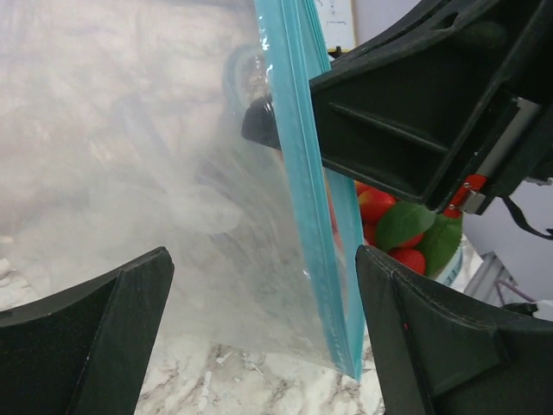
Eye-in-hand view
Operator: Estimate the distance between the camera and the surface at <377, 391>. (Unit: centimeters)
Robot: Estimated at 43.4cm.
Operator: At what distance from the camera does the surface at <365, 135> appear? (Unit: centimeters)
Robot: Roughly 13.6cm from the viewpoint.
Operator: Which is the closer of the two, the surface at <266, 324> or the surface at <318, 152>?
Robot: Pretty sure it's the surface at <318, 152>.
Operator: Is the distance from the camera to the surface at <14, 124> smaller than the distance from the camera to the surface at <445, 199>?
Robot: no
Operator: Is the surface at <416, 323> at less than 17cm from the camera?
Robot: yes
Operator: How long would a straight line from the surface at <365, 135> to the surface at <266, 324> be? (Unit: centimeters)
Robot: Somewhere around 29.7cm.
